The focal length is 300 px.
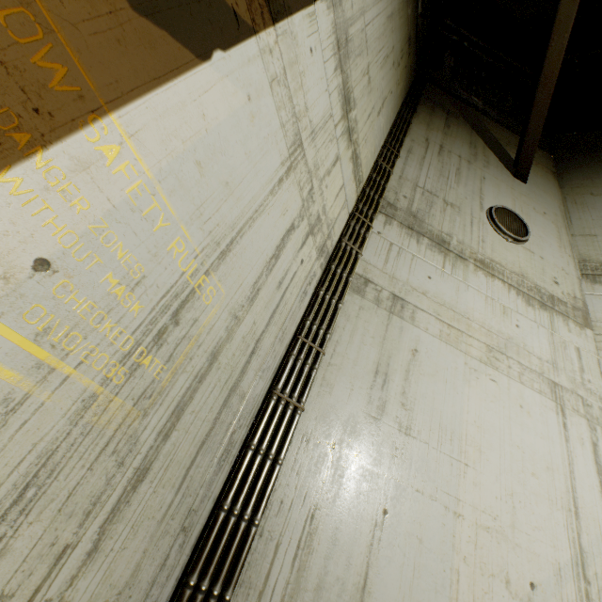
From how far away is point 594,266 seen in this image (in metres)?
5.22

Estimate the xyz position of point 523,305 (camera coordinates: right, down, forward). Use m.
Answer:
(3.16, 0.06, 4.27)

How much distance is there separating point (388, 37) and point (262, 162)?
4407mm

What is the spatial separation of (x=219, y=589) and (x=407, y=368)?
2.33 metres

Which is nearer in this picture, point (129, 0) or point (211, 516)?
point (129, 0)

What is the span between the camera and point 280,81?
2.21 meters

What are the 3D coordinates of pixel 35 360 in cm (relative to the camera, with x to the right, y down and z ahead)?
(-93, 21, 105)

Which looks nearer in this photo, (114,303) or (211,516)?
(114,303)

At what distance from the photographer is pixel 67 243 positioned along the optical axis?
1.10m

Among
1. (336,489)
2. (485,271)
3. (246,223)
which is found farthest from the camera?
(485,271)

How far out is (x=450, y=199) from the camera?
5.05m

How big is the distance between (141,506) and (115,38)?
2.09 m

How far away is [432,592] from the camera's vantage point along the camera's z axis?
2.24m

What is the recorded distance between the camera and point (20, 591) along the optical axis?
109 cm

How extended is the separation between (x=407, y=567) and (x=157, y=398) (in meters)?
2.27

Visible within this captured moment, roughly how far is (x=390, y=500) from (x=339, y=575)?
649 mm

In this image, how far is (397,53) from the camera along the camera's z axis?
17.8ft

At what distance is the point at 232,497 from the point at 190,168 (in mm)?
2091

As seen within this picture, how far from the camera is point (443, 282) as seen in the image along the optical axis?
13.0 feet

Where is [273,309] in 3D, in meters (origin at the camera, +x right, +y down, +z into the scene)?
(-0.23, 0.07, 2.48)

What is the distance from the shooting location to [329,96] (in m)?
3.01

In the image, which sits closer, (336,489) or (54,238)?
(54,238)

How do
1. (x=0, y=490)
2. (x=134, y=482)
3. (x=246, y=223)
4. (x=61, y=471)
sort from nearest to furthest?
(x=0, y=490), (x=61, y=471), (x=134, y=482), (x=246, y=223)
